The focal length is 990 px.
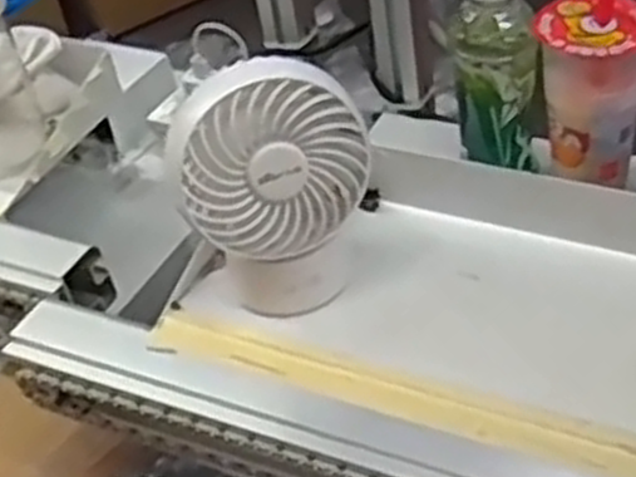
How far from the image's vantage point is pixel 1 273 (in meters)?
0.686

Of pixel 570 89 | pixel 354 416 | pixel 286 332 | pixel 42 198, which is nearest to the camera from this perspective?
pixel 354 416

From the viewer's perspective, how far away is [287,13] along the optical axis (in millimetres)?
955

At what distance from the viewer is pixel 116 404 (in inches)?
23.63

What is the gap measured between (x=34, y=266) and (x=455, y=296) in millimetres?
281

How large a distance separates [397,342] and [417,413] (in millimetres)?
66

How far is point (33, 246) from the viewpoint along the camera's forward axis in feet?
2.256

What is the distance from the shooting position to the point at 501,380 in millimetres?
582

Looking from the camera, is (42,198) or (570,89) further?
(42,198)

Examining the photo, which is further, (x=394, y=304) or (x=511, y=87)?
(x=511, y=87)

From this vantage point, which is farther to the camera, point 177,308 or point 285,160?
point 177,308

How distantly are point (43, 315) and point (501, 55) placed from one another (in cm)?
36.7

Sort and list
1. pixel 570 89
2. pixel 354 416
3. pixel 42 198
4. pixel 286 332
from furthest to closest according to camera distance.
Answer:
1. pixel 42 198
2. pixel 570 89
3. pixel 286 332
4. pixel 354 416

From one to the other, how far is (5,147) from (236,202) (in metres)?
0.300

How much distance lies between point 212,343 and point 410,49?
0.411 meters

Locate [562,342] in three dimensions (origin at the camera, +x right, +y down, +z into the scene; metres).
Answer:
(0.144, 0.061, 0.573)

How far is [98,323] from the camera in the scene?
628 mm

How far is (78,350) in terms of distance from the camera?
618mm

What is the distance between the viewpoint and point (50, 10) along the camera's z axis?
2.169 m

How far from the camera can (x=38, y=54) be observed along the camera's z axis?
31.17 inches

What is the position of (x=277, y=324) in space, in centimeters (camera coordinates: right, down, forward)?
(-2.3, 5.2, 60.9)

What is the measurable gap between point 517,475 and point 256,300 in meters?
0.199

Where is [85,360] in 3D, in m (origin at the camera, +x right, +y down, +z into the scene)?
(-0.136, 0.072, 0.613)
